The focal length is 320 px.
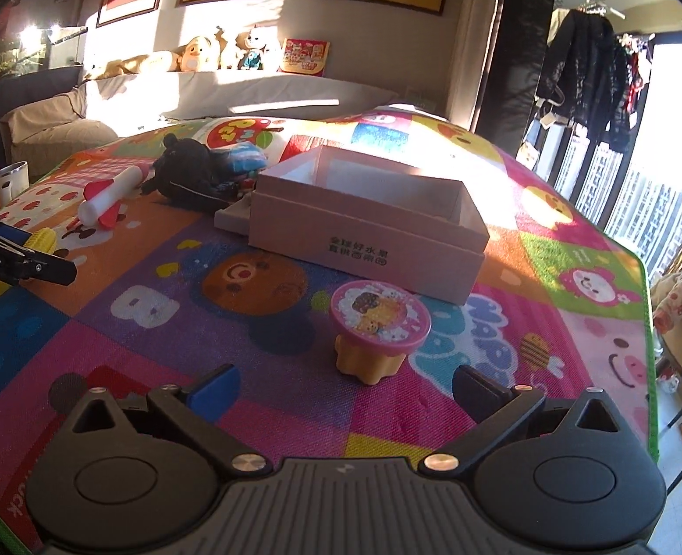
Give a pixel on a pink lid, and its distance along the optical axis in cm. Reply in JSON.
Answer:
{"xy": [380, 319], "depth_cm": 16.3}

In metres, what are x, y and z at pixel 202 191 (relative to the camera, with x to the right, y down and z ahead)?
(-0.155, -0.097, 0.333)

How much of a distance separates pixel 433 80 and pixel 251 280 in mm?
1594

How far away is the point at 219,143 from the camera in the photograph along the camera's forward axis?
516 mm

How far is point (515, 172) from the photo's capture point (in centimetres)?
54.5

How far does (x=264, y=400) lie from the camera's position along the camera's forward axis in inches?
6.17

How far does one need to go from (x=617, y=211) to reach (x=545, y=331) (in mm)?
2945

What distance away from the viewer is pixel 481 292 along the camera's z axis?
11.41 inches

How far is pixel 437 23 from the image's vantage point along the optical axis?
1.224 metres

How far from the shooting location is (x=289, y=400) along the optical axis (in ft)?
0.525

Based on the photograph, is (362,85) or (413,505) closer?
(413,505)

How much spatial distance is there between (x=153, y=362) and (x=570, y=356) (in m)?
0.316

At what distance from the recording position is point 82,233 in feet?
0.828

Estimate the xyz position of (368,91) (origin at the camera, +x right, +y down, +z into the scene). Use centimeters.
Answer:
(12.5, -85.6, 133.0)

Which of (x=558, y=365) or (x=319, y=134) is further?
(x=319, y=134)

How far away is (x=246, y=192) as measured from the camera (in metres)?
0.352

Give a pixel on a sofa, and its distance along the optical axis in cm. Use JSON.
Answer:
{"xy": [236, 93], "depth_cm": 138.7}

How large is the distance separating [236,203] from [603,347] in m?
0.408

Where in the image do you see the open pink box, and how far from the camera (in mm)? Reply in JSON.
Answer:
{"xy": [366, 243], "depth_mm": 253}

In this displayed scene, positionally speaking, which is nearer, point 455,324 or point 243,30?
point 455,324
